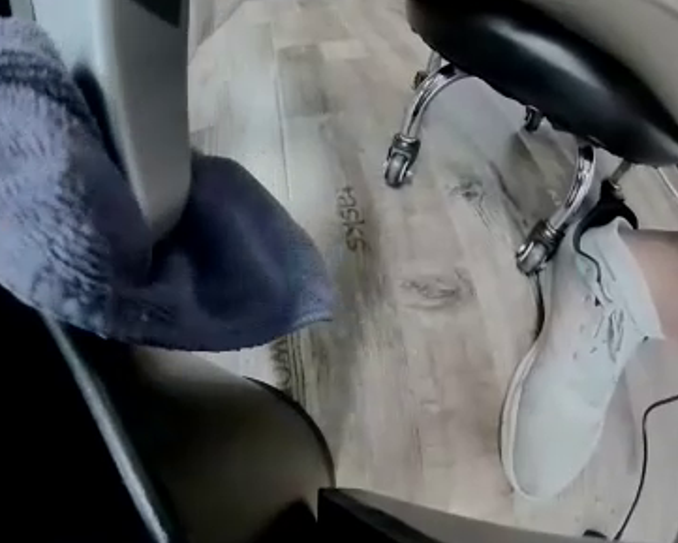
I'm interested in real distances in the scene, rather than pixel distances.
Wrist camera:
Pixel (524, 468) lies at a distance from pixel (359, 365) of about 18.9 cm.
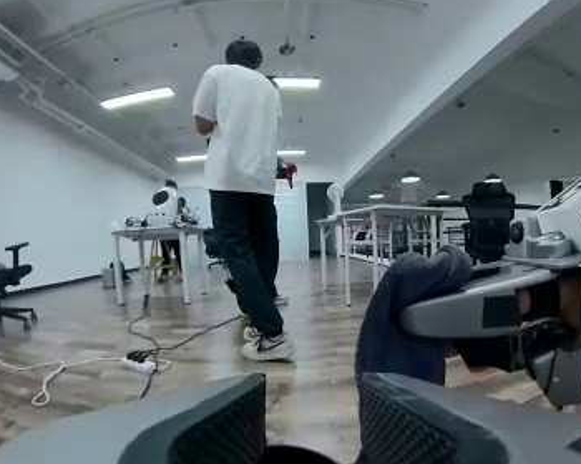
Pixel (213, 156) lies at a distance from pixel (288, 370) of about 103.2 cm.
